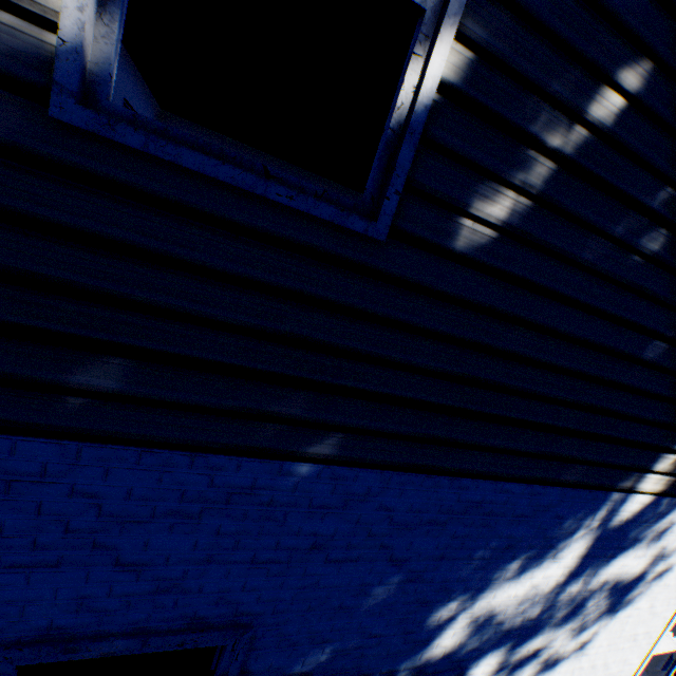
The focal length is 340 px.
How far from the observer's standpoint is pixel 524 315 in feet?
5.17

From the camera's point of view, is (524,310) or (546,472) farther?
(546,472)

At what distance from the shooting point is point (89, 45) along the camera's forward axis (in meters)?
0.90

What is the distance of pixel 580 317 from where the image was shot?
1.68m

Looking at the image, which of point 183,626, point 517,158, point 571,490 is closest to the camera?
point 517,158

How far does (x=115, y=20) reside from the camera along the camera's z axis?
916mm

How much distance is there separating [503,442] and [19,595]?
2.18 meters

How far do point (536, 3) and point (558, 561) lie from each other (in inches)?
119

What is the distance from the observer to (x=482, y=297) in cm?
148

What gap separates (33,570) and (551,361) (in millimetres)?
2389

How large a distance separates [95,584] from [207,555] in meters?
0.42

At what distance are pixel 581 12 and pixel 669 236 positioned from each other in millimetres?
1126

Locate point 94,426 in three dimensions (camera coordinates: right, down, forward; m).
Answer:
(-0.84, 0.31, 1.17)

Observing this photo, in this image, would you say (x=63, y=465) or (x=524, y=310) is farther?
(x=524, y=310)

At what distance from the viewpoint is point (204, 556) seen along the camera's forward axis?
57.4 inches

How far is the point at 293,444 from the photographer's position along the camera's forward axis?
1.42 m

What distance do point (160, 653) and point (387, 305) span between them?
4.54 metres

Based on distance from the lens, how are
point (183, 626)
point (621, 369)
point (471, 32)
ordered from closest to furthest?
point (471, 32)
point (183, 626)
point (621, 369)

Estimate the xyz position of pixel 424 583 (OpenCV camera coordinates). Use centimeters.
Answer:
(50, 142, 195)

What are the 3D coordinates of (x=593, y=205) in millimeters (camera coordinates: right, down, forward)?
(1136, -590, 1505)

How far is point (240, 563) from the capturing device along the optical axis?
153 centimetres

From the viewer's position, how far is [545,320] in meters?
1.62

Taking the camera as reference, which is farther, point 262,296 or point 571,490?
point 571,490
